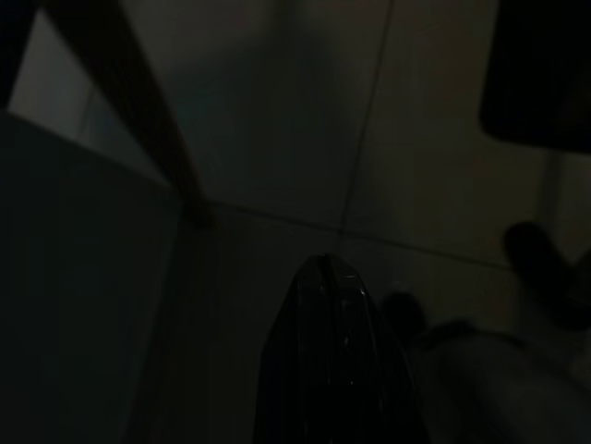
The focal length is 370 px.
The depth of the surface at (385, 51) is 70.9 cm.
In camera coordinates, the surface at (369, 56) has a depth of 71.2 cm.
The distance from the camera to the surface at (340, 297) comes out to 7.8 cm.
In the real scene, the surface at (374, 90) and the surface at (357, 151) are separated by 12.5 cm, point to point.
